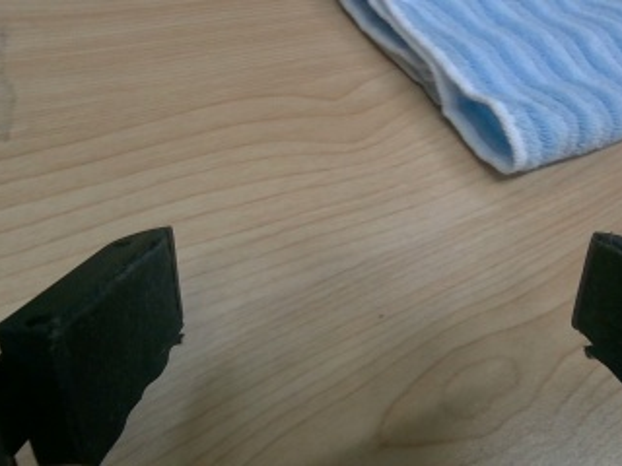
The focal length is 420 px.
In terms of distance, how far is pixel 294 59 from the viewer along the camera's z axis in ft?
0.617

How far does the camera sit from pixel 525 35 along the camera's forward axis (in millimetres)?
178

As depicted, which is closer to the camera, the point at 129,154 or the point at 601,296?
the point at 601,296

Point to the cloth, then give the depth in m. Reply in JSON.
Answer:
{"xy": [568, 66], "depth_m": 0.171}

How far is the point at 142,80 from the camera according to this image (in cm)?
17.6

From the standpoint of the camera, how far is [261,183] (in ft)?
0.487

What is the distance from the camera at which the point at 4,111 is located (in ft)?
0.534

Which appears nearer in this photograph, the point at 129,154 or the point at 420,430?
the point at 420,430

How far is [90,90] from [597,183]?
0.201 meters

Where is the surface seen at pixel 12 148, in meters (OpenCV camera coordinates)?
(-0.104, -0.030, 0.153)

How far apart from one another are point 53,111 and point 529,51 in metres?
0.192

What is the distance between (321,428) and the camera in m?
0.106

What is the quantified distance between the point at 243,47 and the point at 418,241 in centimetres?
12.1

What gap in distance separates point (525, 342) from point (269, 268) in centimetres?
7.9

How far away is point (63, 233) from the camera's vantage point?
0.442ft

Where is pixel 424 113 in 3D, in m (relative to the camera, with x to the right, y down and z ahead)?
(0.047, -0.050, 0.172)

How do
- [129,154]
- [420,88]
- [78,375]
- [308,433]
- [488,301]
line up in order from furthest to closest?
[420,88] > [129,154] > [488,301] > [308,433] > [78,375]

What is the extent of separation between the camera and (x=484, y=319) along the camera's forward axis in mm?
123
